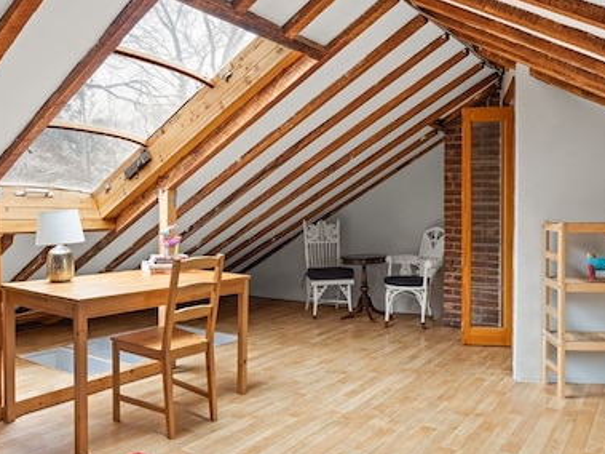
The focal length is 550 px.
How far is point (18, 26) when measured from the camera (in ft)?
7.30

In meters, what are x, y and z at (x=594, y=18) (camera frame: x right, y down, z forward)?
(0.93, -0.66, 1.75)

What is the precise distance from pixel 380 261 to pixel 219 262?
335 centimetres

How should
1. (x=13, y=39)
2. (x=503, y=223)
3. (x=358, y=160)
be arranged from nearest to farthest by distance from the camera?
(x=13, y=39) < (x=503, y=223) < (x=358, y=160)

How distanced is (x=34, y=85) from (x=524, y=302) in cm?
341

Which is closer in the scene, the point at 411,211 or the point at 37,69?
the point at 37,69

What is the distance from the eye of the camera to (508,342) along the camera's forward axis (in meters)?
4.87

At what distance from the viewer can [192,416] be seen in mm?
3251

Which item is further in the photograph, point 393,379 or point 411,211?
point 411,211

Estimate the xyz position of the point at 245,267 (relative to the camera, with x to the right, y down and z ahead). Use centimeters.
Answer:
(-77, 54, 739)

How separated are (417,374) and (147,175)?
249cm

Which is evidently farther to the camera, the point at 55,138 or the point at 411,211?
the point at 411,211

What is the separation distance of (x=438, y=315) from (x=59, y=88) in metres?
4.63

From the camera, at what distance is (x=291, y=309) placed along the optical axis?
6.67m

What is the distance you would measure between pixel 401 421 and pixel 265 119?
2228mm

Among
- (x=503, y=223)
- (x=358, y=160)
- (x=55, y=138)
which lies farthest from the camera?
(x=358, y=160)

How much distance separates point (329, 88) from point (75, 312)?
7.76 feet

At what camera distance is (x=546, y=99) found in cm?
391

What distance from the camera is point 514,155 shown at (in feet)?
14.3

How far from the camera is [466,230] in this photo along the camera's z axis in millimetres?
4904

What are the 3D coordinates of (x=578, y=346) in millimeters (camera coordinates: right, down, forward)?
(1768, 760, 3583)

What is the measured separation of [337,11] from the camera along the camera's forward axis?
3295 millimetres

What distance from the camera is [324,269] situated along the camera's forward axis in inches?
245
